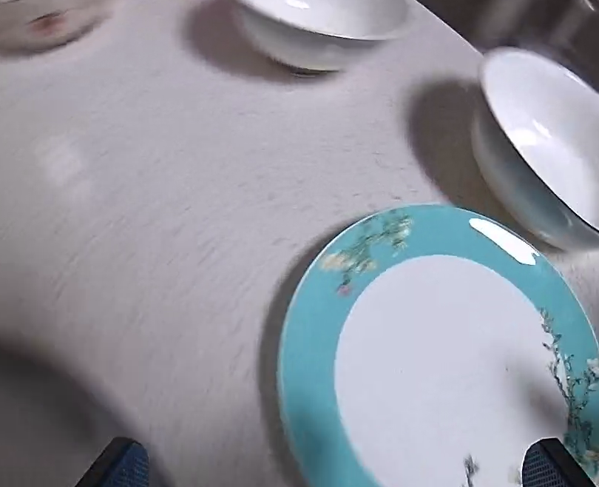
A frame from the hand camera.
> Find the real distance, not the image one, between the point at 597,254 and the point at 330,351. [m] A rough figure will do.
Straight line: 0.26 metres.
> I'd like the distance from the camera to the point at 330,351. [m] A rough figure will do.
Approximately 0.23 metres.
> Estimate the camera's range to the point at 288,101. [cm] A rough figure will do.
About 32 centimetres from the camera.
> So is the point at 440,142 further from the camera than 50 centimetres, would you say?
No
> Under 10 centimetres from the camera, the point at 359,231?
No
